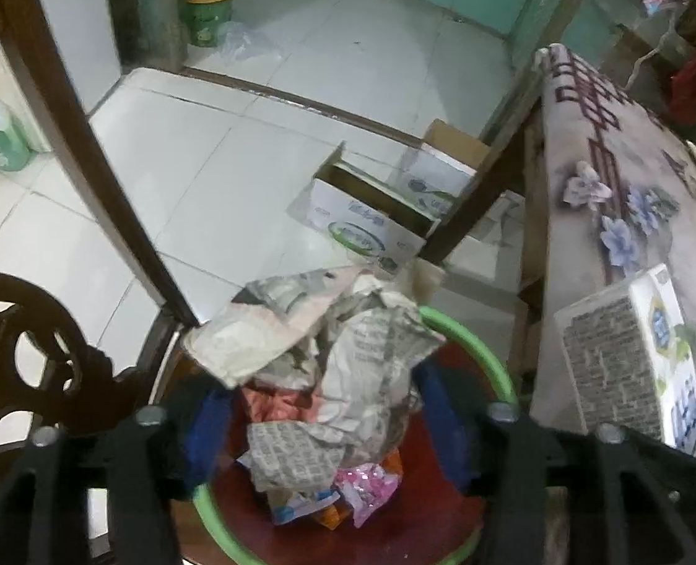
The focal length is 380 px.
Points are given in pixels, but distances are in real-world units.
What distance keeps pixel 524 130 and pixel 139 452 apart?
66.7cm

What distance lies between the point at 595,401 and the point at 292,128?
1287 millimetres

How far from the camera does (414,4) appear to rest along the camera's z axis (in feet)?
6.159

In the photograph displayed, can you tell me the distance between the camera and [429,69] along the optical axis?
156.6cm

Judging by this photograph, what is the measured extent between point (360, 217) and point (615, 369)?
882 millimetres

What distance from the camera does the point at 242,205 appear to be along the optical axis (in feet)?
3.511

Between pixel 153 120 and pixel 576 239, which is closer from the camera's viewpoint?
pixel 576 239

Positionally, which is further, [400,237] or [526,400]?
[400,237]

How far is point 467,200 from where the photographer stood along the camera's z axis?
76.6cm

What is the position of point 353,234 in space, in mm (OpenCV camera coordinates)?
(16, -130, 1021)

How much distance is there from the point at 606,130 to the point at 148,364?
62.4 cm

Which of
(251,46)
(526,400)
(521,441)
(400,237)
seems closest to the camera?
(521,441)

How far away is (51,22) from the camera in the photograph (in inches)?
26.64

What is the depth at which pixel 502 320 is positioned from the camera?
1.090 meters

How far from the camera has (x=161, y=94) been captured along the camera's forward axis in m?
1.191

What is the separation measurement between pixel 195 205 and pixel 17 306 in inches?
36.19

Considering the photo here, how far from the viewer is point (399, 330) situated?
4.09 inches

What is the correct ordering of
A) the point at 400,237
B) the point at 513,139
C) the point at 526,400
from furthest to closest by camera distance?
the point at 400,237 > the point at 513,139 > the point at 526,400

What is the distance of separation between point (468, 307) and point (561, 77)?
761 millimetres

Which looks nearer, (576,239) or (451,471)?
(451,471)

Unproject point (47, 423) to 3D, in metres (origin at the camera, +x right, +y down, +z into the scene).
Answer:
(-0.232, 0.120, 0.215)

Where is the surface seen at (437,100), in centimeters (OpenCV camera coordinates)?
(39.2, -76.9, 146.5)

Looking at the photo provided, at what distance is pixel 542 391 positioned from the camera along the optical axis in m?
0.239
